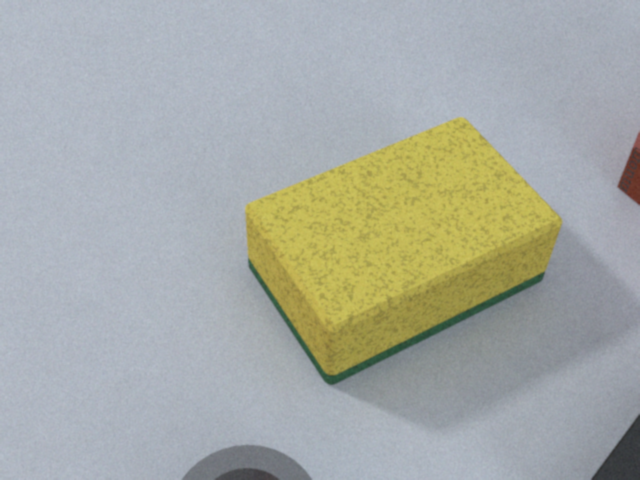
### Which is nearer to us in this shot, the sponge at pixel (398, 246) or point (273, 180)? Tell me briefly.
The sponge at pixel (398, 246) is closest.

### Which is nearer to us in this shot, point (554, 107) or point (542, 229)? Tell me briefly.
Point (542, 229) is closest.

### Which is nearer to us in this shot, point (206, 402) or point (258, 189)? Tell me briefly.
Point (206, 402) is closest.

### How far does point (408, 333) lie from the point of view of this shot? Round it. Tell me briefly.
Approximately 35 centimeters.

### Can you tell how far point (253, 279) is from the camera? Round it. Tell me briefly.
38 centimeters.

